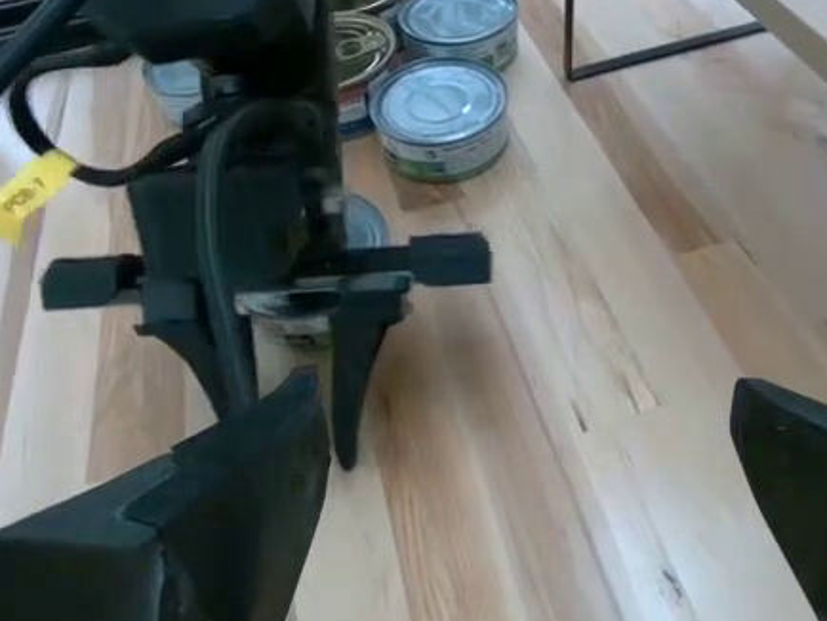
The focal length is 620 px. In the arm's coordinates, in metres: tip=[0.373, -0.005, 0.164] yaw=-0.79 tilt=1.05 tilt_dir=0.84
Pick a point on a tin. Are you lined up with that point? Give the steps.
Tin: pixel (462, 14)
Going straight down, the gripper lands at: (553, 618)
Offset right in the image ≈ -0.039 m
Offset up in the image ≈ 0.379 m
Image right, in the arm's axes = (cos(yaw), sin(yaw)) = (cos(-0.79), sin(-0.79)) = (0.704, -0.710)
Image up, in the arm's axes = (-sin(yaw), cos(yaw)) = (0.710, 0.704)
Move = offset right × image right + offset up × image up = -0.039 × (0.704, -0.710) + 0.379 × (0.710, 0.704) = (0.242, 0.295) m
Goal = tip + move = (0.373, -0.005) + (0.242, 0.295) = (0.615, 0.290) m
Distance to move = √(0.242² + 0.295²) = 0.382 m
Lined up (within 0.02 m)? 0.382 ≥ 0.02, so no
